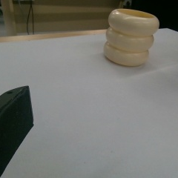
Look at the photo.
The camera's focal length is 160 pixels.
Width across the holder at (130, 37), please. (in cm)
Something like 9.7 centimetres.
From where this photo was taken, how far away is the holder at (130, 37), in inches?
I'd estimate 12.2 inches.
